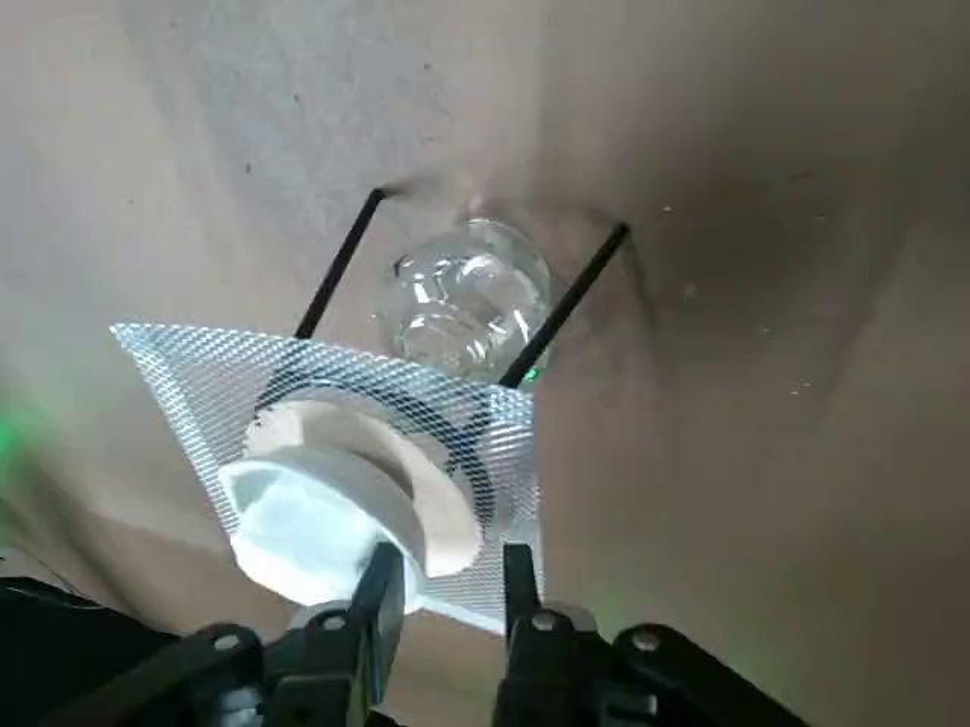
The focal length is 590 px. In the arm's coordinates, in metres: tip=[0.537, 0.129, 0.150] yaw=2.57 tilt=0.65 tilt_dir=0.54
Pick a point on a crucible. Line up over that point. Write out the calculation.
Crucible: pixel (305, 523)
Going straight down, the gripper lands at: (473, 526)
Gap right in the picture ≈ -0.038 m
Gap up in the picture ≈ 0.015 m
Picture right, in the arm's axes = (cos(yaw), sin(yaw)) = (cos(2.57), sin(2.57)) = (-0.841, 0.541)
Picture up, in the arm's axes = (-sin(yaw), cos(yaw)) = (-0.541, -0.841)
Move = gap right * picture right + gap up * picture up = -0.038 * (-0.841, 0.541) + 0.015 * (-0.541, -0.841) = (0.024, -0.033) m
New position = tip + move = (0.537, 0.129) + (0.024, -0.033) = (0.561, 0.096) m
Length of the move = sqrt(0.024^2 + (-0.033)^2) = 0.041 m
Lined up before the move (within 0.02 m)? 0.041 >= 0.02, so no
